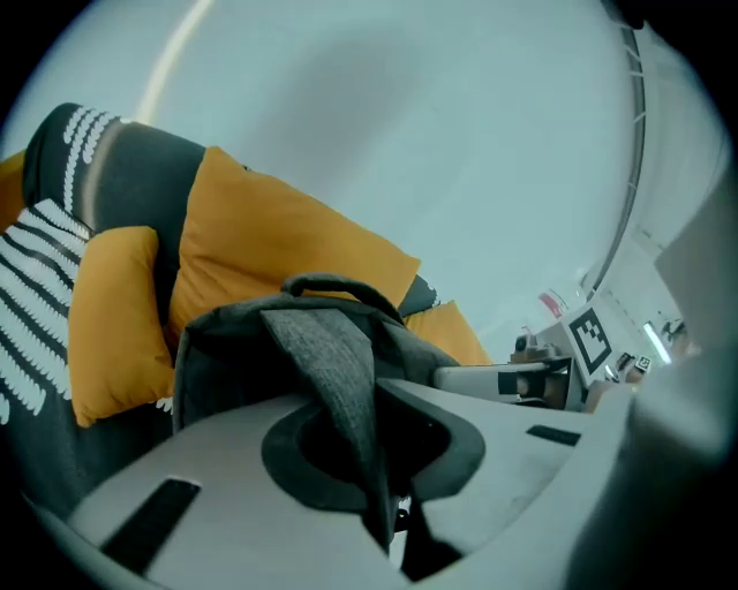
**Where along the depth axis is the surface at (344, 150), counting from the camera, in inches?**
12.4

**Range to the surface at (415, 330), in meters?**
0.572

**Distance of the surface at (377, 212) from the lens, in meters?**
0.434

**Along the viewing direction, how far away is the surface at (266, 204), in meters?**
0.234

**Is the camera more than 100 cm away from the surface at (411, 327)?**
no

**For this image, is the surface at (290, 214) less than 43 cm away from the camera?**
yes

